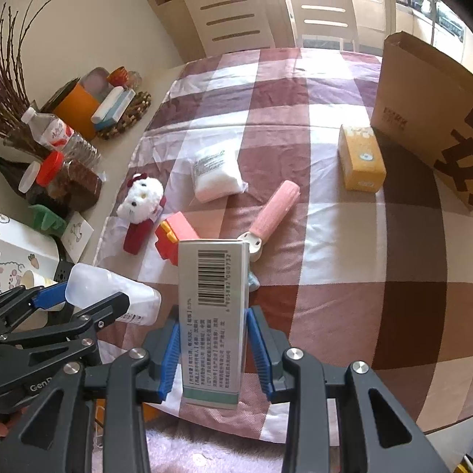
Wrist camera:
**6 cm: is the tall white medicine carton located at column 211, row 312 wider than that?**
nope

